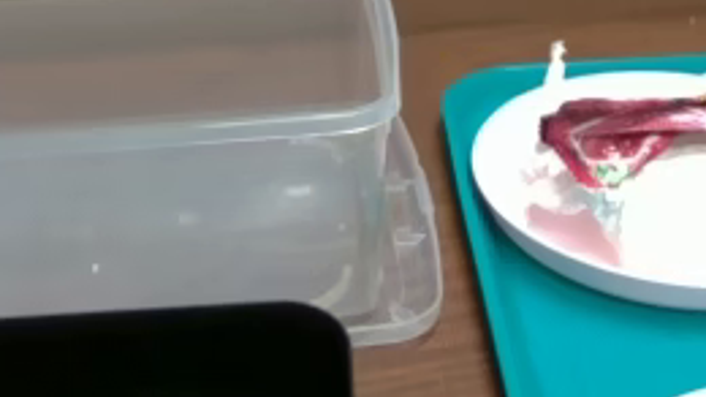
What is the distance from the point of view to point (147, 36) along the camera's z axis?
461mm

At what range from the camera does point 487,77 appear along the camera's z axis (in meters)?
0.509

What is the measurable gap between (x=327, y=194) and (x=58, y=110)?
23.6cm

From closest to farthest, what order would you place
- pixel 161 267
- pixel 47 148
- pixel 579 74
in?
1. pixel 47 148
2. pixel 161 267
3. pixel 579 74

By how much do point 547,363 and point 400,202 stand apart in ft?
0.385

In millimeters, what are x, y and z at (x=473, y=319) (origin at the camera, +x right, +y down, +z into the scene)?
(50, 49, 365)

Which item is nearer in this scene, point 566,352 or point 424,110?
point 566,352

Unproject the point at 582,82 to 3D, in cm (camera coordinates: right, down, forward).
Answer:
(12.6, -6.4, 48.2)

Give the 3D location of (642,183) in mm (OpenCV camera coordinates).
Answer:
(141, -8, 429)

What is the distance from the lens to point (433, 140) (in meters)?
0.487

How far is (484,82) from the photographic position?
508mm

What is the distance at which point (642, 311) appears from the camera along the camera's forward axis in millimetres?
359

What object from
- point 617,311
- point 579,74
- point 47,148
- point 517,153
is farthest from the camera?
point 579,74

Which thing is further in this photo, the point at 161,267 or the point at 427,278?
the point at 427,278

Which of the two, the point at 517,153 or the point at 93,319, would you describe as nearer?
the point at 93,319

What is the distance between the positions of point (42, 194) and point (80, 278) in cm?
3.9

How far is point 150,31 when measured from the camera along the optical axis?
45.9 cm

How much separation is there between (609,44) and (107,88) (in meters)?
0.325

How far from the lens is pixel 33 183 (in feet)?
1.006

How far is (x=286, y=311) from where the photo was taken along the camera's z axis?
30.6 centimetres

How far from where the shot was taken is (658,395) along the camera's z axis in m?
0.322

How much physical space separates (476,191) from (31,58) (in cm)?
24.4

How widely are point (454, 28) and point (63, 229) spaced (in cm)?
37.7
